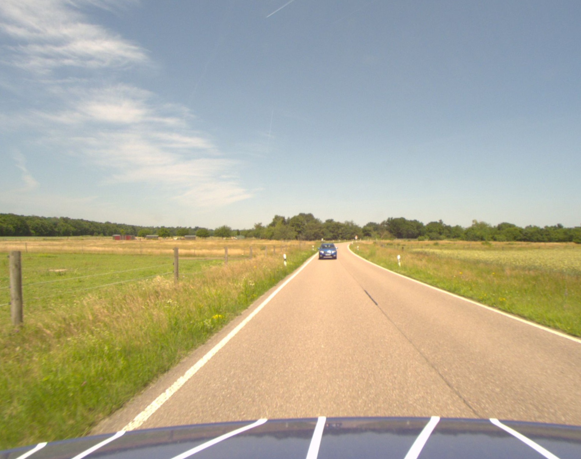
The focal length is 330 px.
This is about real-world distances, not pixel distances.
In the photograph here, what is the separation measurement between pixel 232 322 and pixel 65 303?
5120mm

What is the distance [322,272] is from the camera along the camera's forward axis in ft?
63.2

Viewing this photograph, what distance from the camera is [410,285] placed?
13.4 meters

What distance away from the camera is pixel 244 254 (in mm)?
39090

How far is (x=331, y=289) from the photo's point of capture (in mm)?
12236

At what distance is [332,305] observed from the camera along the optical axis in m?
9.00

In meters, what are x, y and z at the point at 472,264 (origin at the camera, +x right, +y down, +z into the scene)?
(12.54, 2.40, 21.73)

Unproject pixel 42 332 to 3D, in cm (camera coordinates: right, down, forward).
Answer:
(-384, 163, 558)

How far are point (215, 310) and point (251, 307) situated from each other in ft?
4.16

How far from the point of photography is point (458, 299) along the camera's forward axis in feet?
32.5

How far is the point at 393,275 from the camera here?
1812 cm

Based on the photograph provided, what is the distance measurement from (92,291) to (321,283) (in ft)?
26.4

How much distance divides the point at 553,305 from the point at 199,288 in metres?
9.99

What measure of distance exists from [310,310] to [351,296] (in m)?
2.48

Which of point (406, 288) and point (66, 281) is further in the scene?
point (66, 281)

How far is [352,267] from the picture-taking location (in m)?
22.9

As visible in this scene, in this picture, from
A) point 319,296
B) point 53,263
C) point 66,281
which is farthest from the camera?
point 53,263

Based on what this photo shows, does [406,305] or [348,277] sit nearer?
[406,305]

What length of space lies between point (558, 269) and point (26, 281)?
2296 cm

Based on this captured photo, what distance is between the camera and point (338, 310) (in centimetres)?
832

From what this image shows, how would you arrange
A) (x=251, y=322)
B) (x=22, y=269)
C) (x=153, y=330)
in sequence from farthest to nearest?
(x=22, y=269) → (x=251, y=322) → (x=153, y=330)

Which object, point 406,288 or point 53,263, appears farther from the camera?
point 53,263

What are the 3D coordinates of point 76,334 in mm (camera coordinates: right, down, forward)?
(-3440, 1712, 5740)
